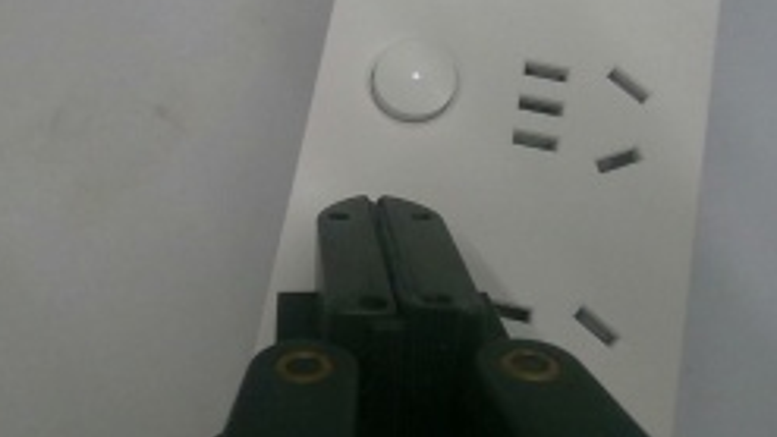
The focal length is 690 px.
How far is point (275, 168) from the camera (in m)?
0.148
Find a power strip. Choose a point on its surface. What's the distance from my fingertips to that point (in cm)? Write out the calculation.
Where the fingertips would meet: at (351, 266), depth ≈ 11.2 cm
Power strip: at (508, 99), depth ≈ 11.6 cm
Ahead = object depth - fingertip depth = 11.6 - 11.2 = 0.4 cm
Right of the fingertips ≈ 2.7 cm
Down from the fingertips ≈ -2.8 cm
Distance = sqrt(ahead^2 + right^2 + down^2) = sqrt(0.4^2 + 2.7^2 + (-2.8)^2) = 3.9 cm
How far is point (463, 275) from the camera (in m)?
0.080
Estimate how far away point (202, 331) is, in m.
0.142
